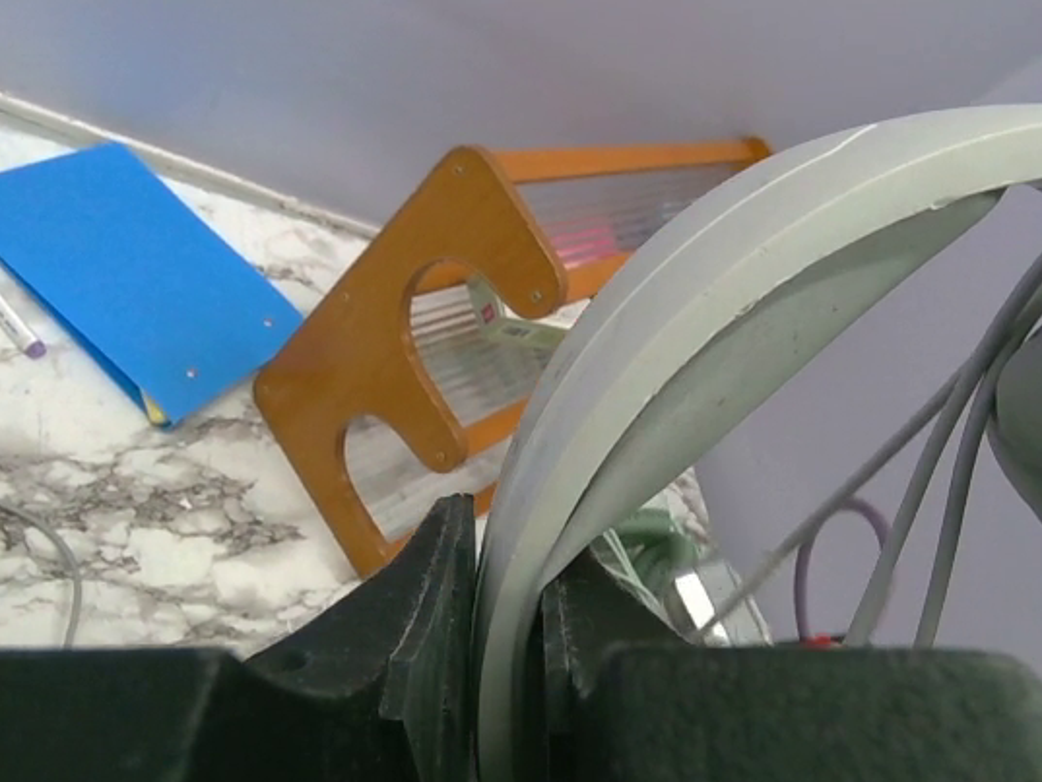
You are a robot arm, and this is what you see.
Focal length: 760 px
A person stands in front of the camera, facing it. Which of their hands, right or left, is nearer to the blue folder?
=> right
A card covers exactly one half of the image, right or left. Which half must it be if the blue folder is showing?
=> right
